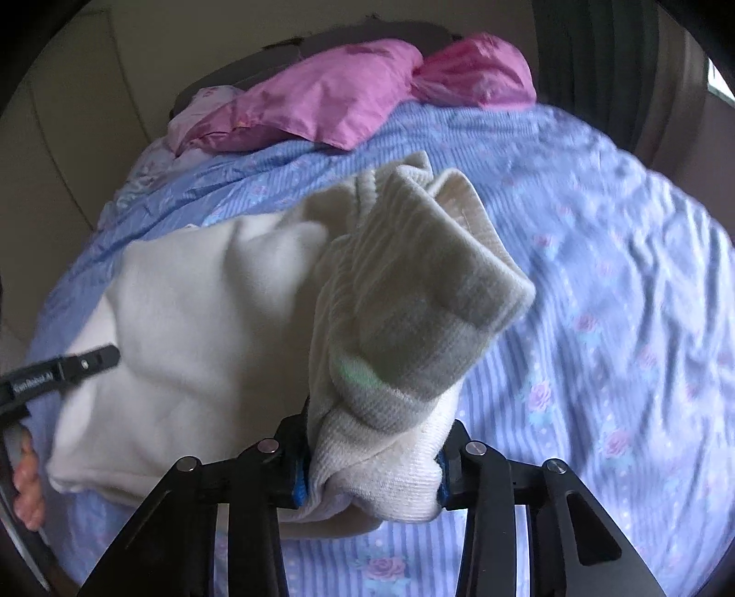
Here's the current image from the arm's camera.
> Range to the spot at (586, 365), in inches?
5.7 in
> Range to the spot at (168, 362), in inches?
6.0 in
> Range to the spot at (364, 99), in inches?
14.1 in
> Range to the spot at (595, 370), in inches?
5.6 in
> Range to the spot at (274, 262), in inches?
6.6 in
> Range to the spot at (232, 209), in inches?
12.4 in
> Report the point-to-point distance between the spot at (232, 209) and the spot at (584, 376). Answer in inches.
15.8 in
